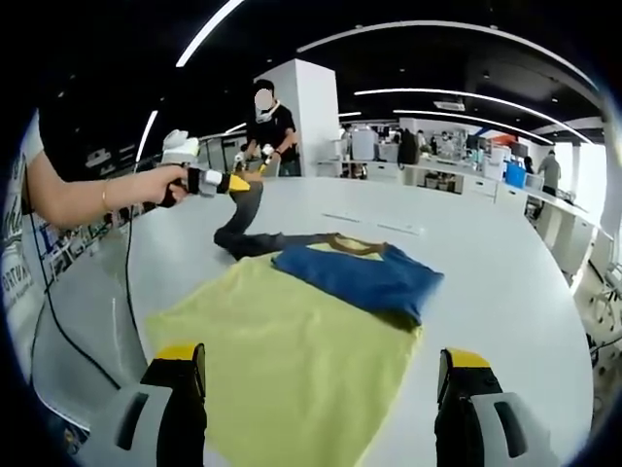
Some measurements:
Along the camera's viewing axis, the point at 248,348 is 22.1 cm out.
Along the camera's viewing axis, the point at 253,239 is 44.8 cm out.
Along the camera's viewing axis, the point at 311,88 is 240.6 cm out.
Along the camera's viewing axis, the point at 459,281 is 29.6 cm out.
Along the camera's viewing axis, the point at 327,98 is 268.6 cm out.
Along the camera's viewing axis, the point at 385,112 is 483.5 cm out.
